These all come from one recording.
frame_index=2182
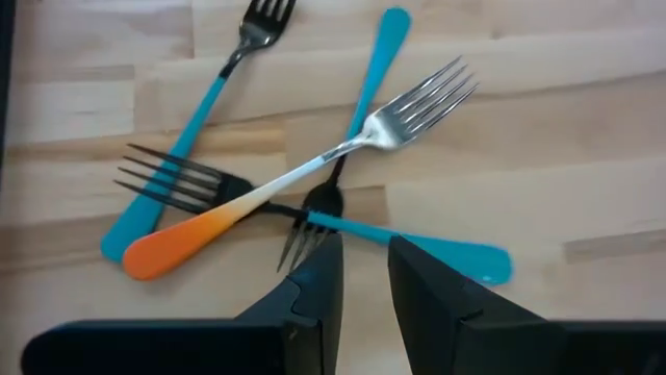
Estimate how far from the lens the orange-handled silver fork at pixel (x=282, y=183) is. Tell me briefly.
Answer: Roughly 18.7cm.
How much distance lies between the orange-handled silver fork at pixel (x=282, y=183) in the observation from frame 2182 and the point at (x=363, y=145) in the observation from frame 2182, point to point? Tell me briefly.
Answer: Roughly 5.1cm in a straight line.
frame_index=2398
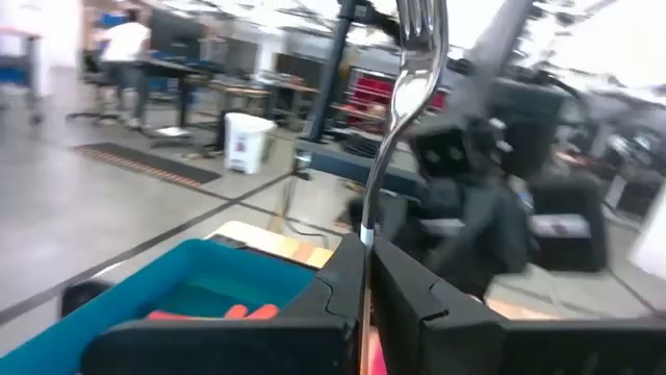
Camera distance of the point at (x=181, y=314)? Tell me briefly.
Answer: Approximately 41.3cm.
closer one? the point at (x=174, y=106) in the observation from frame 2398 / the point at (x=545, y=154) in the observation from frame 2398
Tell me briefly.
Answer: Closer: the point at (x=545, y=154) in the observation from frame 2398
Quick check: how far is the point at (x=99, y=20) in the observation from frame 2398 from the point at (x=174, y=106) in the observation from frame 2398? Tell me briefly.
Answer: It's about 144.7cm.
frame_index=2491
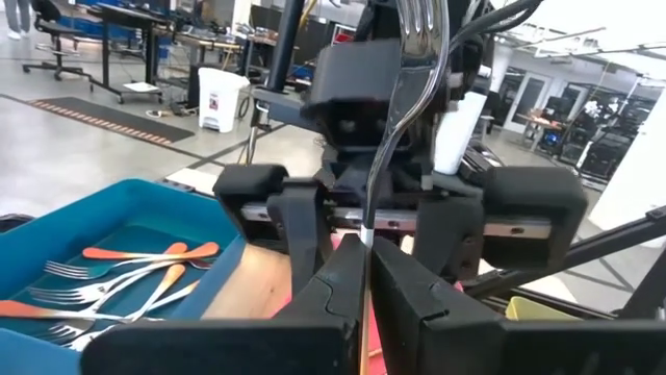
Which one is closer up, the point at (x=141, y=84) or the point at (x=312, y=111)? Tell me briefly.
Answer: The point at (x=312, y=111), by the look of it.
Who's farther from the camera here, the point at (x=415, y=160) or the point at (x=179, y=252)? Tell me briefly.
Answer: The point at (x=179, y=252), I'd say.
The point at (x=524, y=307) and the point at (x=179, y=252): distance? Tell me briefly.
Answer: Roughly 44.1cm in a straight line.
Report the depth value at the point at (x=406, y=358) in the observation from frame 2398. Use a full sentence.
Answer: The point at (x=406, y=358) in the observation from frame 2398 sits about 6.8cm away.
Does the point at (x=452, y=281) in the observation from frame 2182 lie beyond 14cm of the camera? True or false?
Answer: False.
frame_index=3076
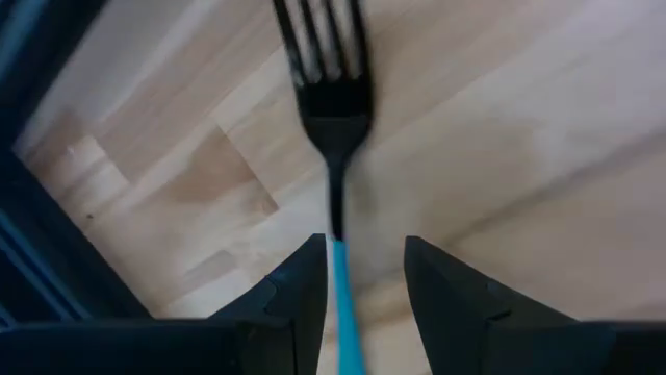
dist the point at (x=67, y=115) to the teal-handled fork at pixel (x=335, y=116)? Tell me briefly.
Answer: I'd say 12.0cm.
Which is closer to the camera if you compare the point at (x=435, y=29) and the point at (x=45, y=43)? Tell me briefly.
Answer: That would be the point at (x=435, y=29).
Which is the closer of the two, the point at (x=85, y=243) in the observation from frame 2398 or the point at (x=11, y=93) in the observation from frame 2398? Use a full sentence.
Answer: The point at (x=85, y=243) in the observation from frame 2398 is in front.
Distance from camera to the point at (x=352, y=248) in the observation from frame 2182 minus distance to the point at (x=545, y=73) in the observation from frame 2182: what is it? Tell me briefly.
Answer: That's about -3.0cm.
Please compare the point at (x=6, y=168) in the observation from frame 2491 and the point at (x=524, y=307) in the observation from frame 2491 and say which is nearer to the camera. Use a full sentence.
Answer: Pretty sure it's the point at (x=524, y=307) in the observation from frame 2491.
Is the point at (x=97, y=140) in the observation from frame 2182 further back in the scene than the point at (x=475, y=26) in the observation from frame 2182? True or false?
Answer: False.
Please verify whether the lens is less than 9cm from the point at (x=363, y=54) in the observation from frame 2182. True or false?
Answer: False.
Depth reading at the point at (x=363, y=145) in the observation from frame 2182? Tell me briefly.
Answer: Maybe 19.5cm.
